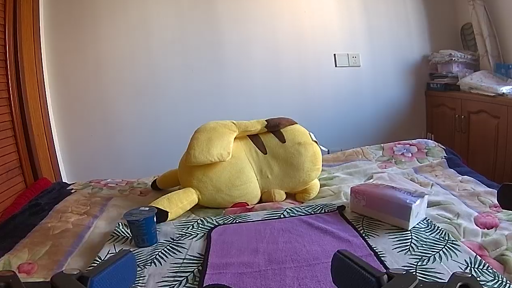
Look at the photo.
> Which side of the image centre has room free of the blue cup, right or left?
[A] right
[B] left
[A]
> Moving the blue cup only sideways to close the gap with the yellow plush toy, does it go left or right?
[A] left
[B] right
[B]
